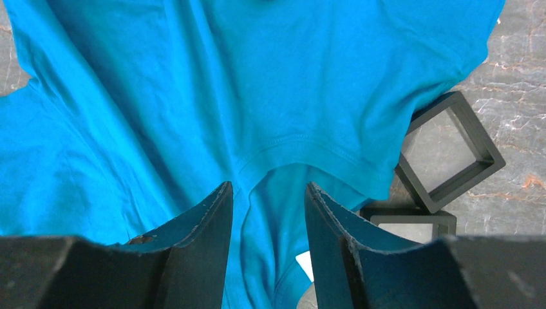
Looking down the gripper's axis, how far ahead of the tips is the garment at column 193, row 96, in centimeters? Roughly 9.6 cm ahead of the tips.
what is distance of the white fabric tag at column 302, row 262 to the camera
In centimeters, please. Somewhere near 23.2 cm.
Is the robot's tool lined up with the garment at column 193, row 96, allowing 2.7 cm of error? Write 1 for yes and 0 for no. 0
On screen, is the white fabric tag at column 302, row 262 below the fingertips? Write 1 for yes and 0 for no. 1.
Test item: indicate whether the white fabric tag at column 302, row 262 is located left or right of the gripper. The white fabric tag at column 302, row 262? right.
